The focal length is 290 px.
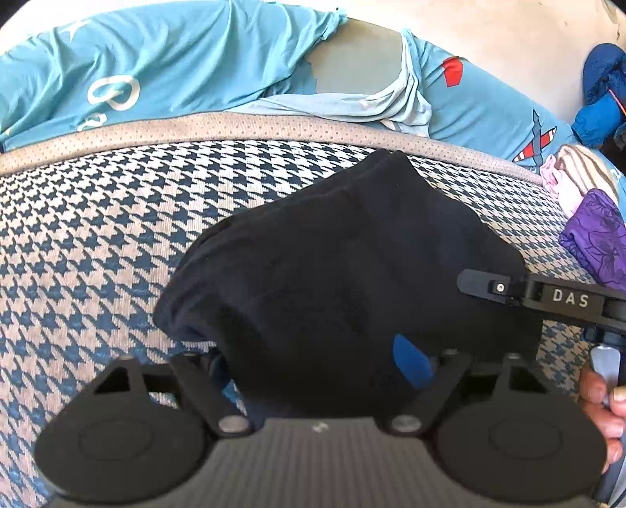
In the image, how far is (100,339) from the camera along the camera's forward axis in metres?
0.134

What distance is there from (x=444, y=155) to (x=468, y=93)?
13.4cm

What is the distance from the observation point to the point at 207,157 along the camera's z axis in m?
0.259

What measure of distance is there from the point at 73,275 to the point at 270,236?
0.149 m

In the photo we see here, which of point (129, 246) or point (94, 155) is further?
point (94, 155)

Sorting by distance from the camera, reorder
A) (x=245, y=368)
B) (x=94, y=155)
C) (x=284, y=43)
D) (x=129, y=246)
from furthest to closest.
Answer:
1. (x=284, y=43)
2. (x=94, y=155)
3. (x=129, y=246)
4. (x=245, y=368)

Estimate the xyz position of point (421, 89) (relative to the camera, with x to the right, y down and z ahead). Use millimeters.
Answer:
(143, -254, 336)

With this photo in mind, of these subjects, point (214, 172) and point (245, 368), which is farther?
point (214, 172)

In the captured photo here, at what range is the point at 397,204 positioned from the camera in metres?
0.213

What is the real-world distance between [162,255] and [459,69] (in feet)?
1.586

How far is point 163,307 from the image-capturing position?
4.81 inches

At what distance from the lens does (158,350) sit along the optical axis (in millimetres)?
143

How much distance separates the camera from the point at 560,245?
32.5 centimetres

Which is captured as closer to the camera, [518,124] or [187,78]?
[187,78]

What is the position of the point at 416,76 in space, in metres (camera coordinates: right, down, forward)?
(0.134, -0.268, 0.323)

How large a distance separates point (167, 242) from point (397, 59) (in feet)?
1.215

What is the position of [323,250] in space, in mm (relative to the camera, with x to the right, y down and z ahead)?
(2, -10, 160)

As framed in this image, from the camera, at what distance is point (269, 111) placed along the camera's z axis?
301 mm

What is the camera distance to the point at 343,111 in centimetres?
32.3

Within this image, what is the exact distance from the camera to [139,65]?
22.3 centimetres

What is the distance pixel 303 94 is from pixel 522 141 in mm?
459

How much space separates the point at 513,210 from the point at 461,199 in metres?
0.112

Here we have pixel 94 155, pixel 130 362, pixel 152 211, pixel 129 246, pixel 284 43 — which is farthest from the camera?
pixel 284 43
